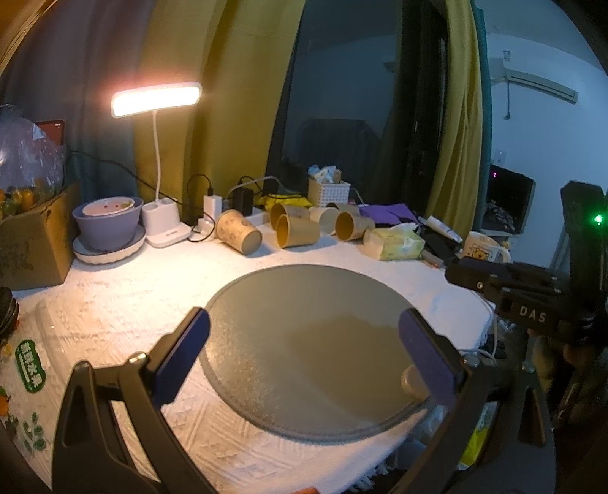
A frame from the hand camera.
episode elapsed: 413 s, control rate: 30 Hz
- Depth estimate for the white tablecloth at pixel (132,304), please. (in metres) Number only.
= 0.259
- Q: distance between the round grey mat at pixel (304,304) and point (404,193), in metres? Number only.
= 1.080
- Given point (404,193) and point (213,122), return the one closer to the camera.
= point (213,122)
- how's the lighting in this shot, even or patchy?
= It's patchy, with a bright glow on the left and dimmer areas elsewhere.
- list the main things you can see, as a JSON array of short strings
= ["desk lamp", "round grey mat", "white tablecloth", "brown cups", "purple pot", "cardboard box", "tissue pack", "white basket", "yellow curtains", "air conditioner", "black gripper"]
- Of the round grey mat at pixel (304,304) and point (331,133), which one is farther from the camera?
= point (331,133)
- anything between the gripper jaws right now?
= No, the jaws are open and not holding anything.
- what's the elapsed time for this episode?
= The elapsed time is 413 s.
